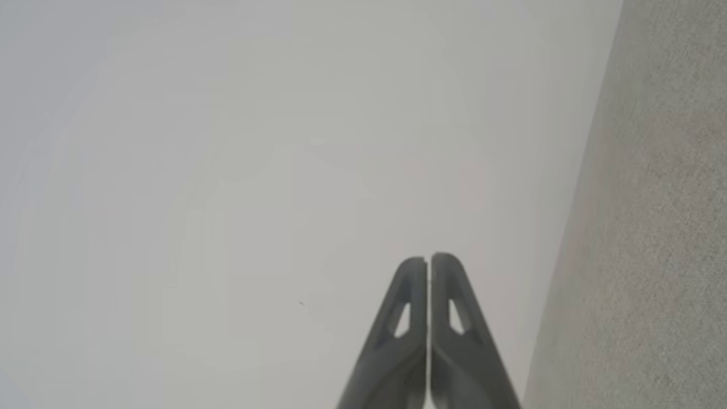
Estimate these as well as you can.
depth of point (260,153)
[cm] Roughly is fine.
56
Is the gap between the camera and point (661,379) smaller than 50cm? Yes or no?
yes
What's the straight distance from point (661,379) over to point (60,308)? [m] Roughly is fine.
0.66
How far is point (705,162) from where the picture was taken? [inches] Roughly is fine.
8
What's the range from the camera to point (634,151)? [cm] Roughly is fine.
28
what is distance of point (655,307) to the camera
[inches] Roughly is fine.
10
